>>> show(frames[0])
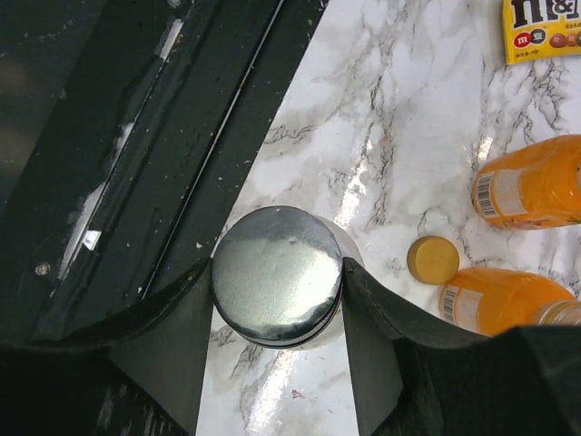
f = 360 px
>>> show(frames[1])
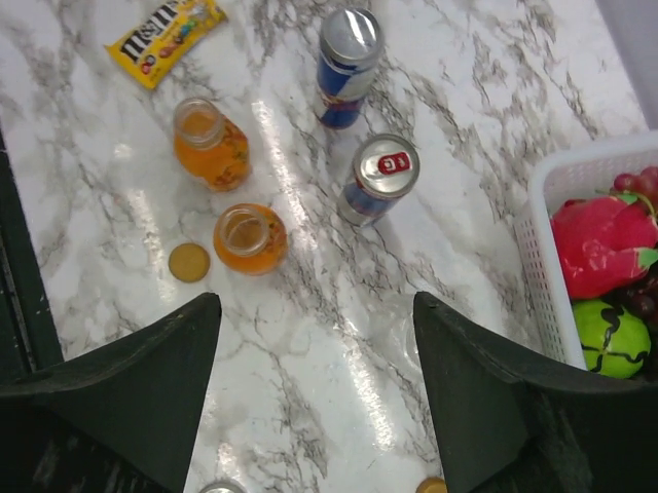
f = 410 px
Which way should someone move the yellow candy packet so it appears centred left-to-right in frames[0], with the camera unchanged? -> Left.
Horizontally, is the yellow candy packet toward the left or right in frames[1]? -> Left.
